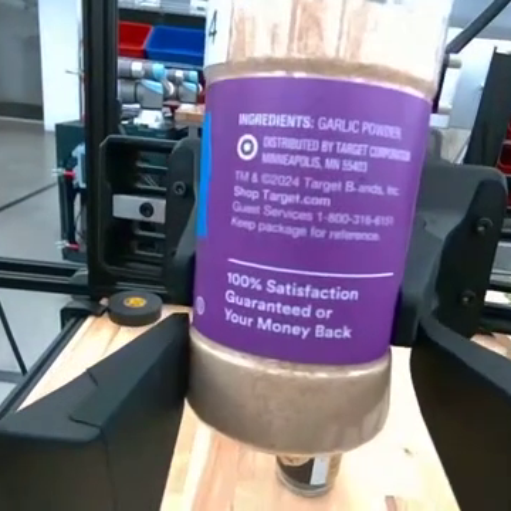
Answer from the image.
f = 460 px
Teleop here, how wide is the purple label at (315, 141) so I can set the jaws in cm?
4.1 cm.
